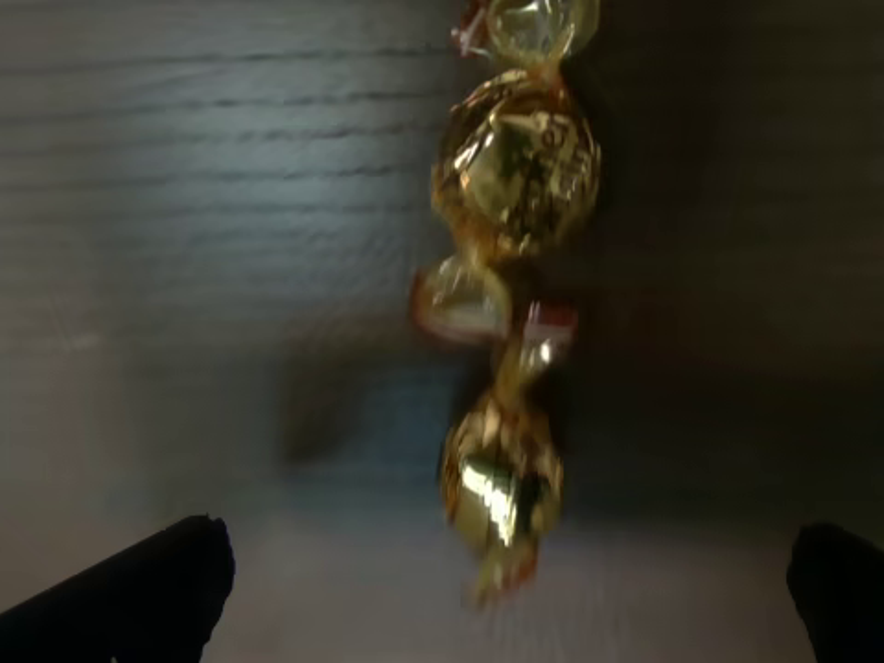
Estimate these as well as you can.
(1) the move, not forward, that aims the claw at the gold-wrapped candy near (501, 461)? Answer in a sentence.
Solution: For a straight-on approach to the gold-wrapped candy near (501, 461), shift the end effector 0.3 cm left and 1.2 cm up.
